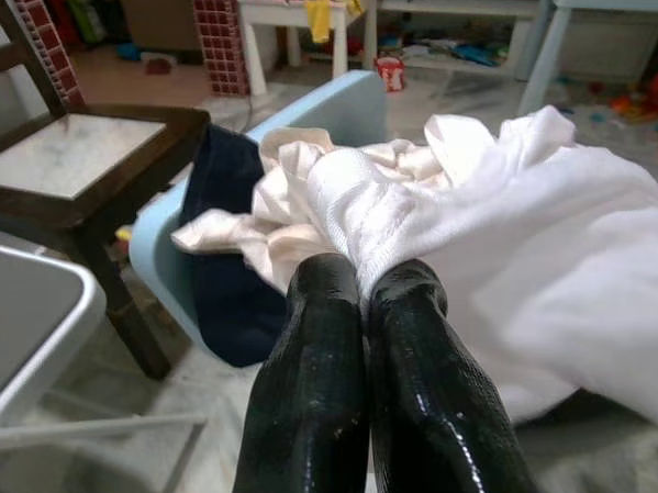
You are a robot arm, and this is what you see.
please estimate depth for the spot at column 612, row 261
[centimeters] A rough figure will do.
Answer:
Estimated at 18cm.
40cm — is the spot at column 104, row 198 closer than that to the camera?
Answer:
No
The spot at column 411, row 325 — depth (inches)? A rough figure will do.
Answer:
It's about 3in away.
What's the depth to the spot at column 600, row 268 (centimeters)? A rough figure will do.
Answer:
Approximately 18cm.
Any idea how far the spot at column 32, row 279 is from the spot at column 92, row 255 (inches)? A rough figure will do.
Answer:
5in or so.
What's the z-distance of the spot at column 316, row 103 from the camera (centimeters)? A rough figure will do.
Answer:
Roughly 46cm.
